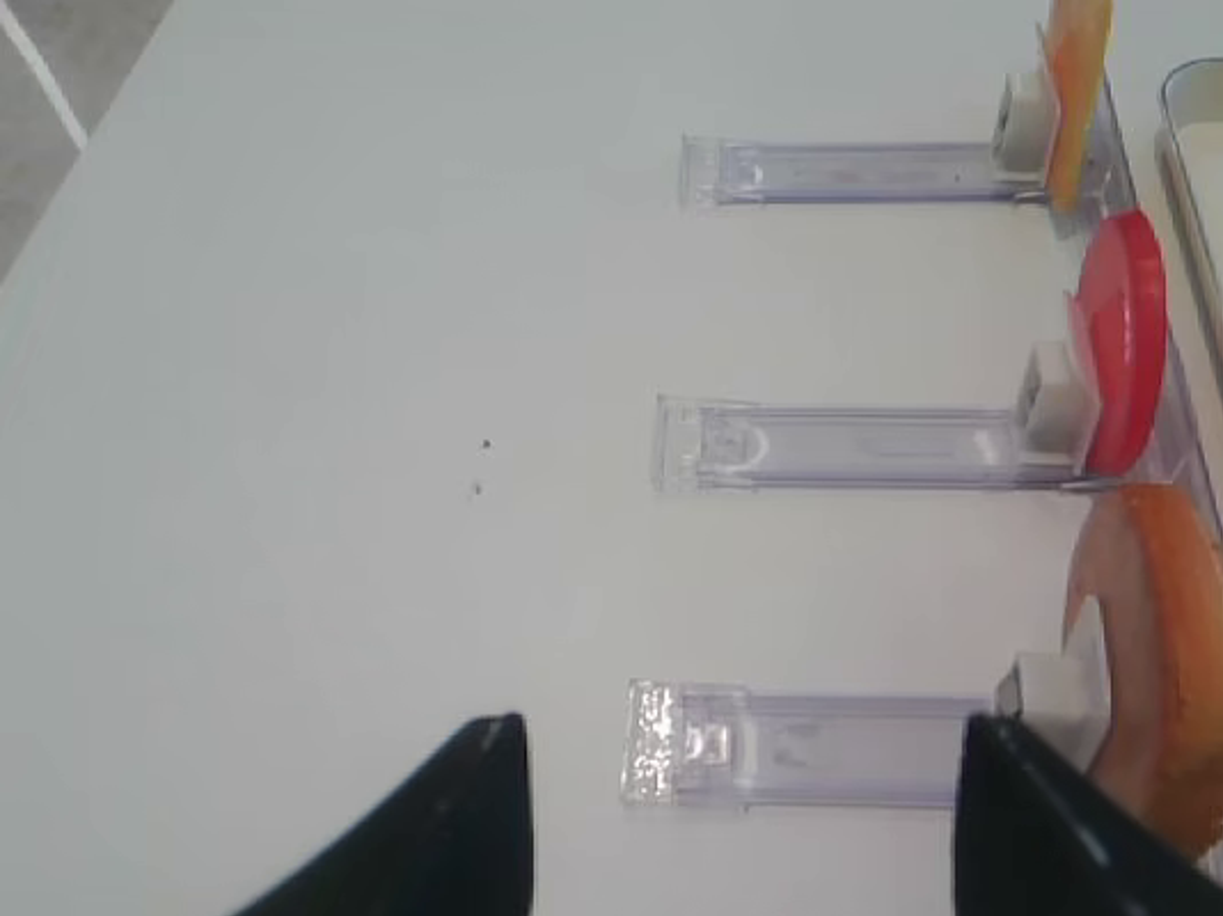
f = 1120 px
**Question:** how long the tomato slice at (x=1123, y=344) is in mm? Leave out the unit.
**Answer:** 80

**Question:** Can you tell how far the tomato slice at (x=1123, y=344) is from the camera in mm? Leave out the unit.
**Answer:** 335

